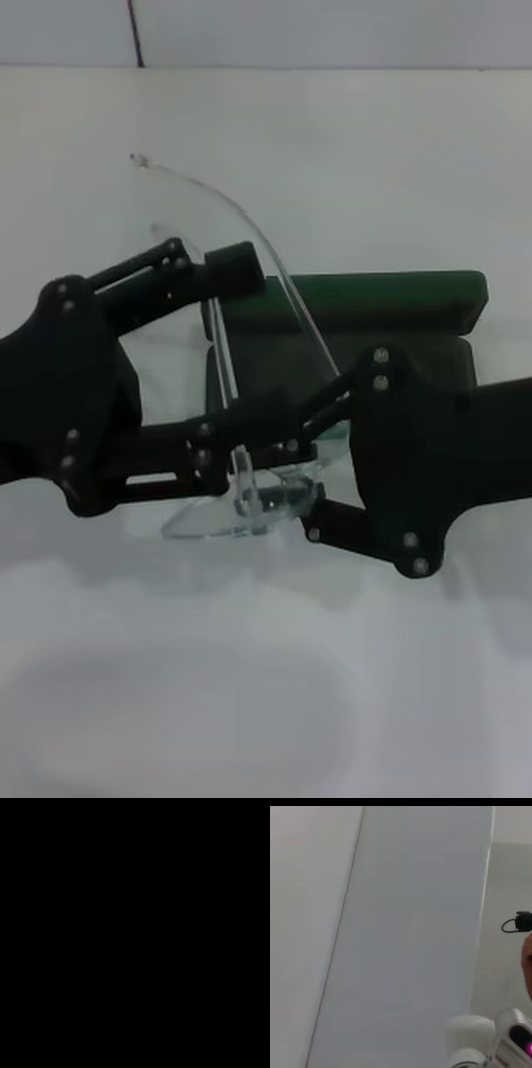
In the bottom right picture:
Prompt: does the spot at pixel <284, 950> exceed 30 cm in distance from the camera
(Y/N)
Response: Y

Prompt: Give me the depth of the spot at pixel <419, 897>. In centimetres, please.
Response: Approximately 83.5 cm.

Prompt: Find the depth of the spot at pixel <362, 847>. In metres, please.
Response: Its depth is about 0.900 m.

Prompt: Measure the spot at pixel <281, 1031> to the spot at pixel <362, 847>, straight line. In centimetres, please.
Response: Around 50.2 cm, point to point.

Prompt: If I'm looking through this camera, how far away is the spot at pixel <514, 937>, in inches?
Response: It's 65.5 in away.

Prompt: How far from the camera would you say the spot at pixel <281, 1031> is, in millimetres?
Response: Somewhere near 698 mm.

